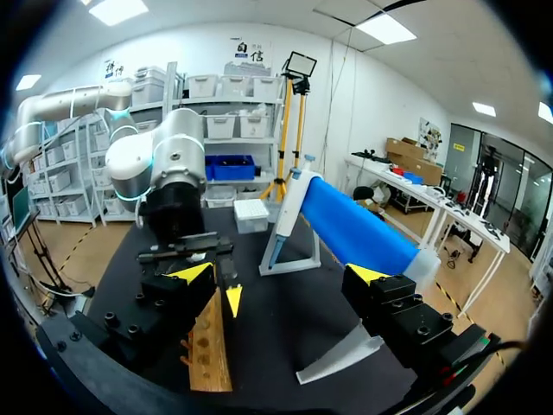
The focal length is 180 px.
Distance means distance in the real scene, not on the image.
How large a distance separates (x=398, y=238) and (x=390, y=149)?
3235mm

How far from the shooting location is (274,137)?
2142mm

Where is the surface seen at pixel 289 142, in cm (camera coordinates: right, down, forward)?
(12.7, -78.8, 232.7)

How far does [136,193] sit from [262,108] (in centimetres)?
144.6

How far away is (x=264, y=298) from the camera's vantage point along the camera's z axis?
0.364 m

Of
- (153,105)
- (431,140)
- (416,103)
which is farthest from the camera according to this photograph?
(431,140)

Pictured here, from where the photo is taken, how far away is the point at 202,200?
1861 millimetres

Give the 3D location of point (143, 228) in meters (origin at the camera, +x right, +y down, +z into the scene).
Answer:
(-0.510, 0.100, 0.532)

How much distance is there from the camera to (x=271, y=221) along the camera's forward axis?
2.019 feet

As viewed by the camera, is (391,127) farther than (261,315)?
Yes

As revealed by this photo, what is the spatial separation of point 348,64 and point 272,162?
2004 mm

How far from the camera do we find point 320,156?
8.453ft

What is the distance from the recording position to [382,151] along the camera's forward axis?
9.394ft

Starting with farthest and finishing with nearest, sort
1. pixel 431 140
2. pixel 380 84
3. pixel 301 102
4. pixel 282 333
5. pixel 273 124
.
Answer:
pixel 431 140
pixel 380 84
pixel 273 124
pixel 301 102
pixel 282 333

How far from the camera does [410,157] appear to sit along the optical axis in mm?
2415

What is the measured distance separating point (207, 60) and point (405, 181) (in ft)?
8.781

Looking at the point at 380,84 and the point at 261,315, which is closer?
the point at 261,315

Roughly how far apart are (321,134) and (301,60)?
126.9cm

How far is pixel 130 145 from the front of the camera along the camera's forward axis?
23.3cm

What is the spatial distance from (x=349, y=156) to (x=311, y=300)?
227.8 cm

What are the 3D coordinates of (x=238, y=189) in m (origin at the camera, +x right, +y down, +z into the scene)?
(-0.531, -0.152, 2.255)

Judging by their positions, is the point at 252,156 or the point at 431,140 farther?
the point at 431,140

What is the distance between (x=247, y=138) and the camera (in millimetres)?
1695
